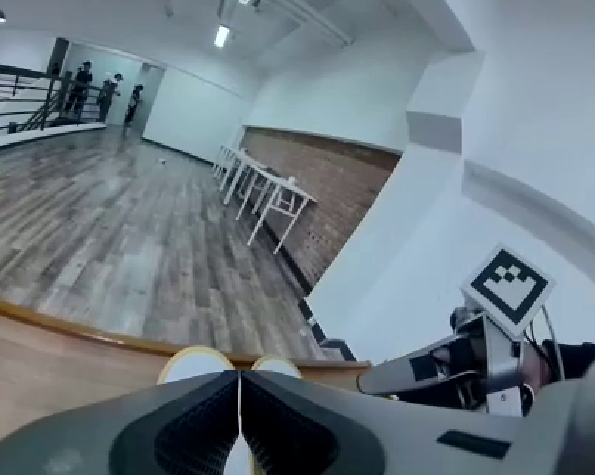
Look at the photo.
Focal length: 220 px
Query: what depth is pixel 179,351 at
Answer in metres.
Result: 0.216 m
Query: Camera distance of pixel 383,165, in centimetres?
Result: 188.9 cm
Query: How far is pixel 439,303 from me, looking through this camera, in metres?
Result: 1.176 m
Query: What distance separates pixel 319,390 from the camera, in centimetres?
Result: 8.0 cm
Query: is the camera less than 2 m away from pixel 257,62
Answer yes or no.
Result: no
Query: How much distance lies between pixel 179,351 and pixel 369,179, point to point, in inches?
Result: 79.4 in
